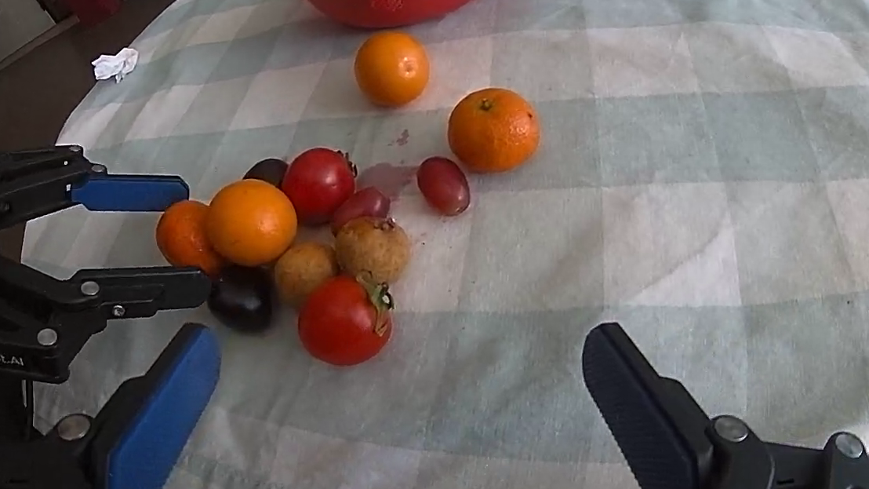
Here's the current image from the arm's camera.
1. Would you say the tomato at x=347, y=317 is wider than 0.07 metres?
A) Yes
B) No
B
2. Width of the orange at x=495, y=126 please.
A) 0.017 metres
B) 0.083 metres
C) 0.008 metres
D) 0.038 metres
D
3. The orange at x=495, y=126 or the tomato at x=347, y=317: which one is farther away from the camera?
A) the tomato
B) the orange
B
